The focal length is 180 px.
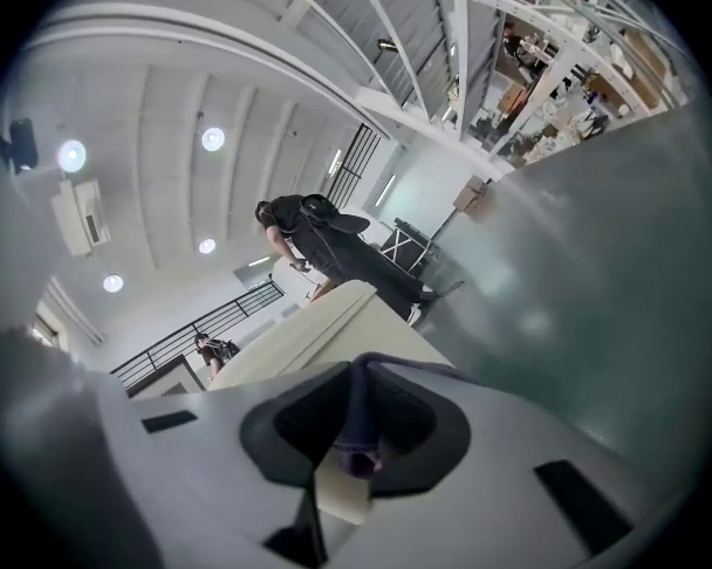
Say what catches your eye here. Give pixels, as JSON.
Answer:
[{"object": "purple cloth", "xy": [357, 433]}]

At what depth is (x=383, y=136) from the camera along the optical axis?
364.2 centimetres

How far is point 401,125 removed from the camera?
3.345 metres

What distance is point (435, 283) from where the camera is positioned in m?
1.584

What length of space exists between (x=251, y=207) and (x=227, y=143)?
2584mm

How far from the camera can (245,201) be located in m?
5.421

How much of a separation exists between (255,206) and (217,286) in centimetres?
329.7

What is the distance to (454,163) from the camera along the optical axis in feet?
13.438

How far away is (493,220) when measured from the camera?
44.98 inches

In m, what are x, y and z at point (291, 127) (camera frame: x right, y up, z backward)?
(-2.155, 5.154, -4.356)

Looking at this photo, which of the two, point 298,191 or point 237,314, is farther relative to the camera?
point 298,191

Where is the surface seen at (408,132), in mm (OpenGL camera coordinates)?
(1466, 4213, -3837)

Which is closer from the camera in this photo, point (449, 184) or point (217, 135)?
point (217, 135)

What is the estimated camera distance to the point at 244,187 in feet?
16.346

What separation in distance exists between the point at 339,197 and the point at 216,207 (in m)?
4.209

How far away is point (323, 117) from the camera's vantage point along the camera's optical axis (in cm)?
477.8

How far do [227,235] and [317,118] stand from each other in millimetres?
5499
